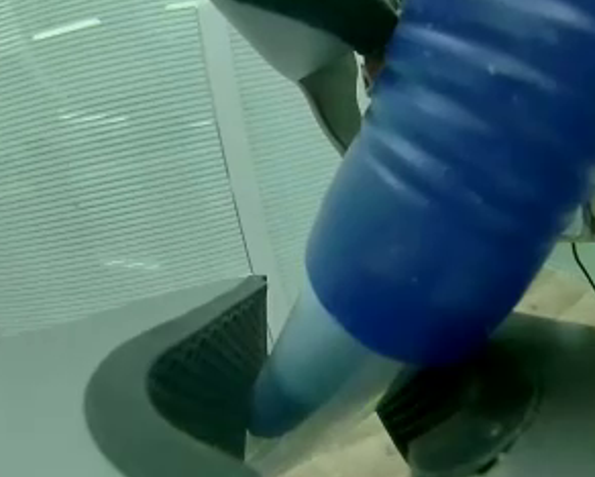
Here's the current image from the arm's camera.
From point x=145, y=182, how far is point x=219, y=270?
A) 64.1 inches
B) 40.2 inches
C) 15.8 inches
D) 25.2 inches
C
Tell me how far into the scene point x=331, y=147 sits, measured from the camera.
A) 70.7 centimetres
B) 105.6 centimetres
B
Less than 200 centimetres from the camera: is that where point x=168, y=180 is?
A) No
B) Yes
B
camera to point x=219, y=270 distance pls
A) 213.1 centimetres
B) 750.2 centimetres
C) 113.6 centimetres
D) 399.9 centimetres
C
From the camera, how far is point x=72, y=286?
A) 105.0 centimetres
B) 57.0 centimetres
A
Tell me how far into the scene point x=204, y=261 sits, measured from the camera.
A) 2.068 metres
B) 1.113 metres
B
